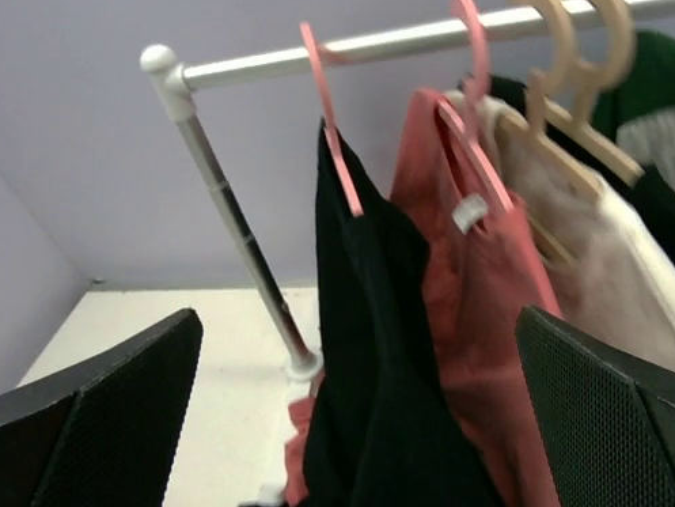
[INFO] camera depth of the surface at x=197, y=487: 67 cm
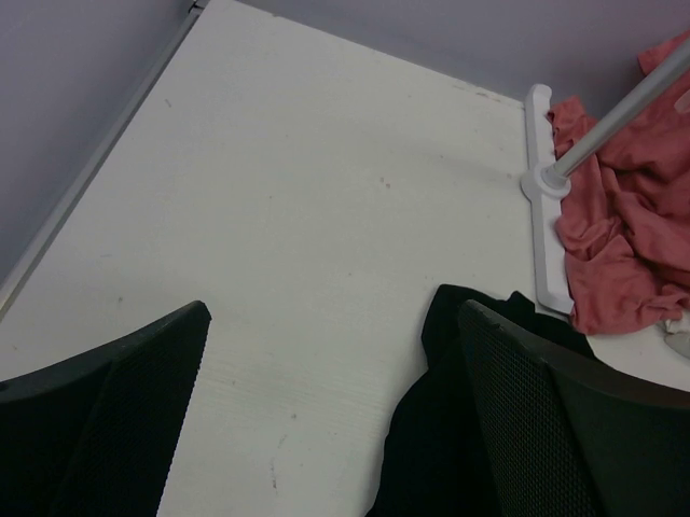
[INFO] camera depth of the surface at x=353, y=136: 54 cm
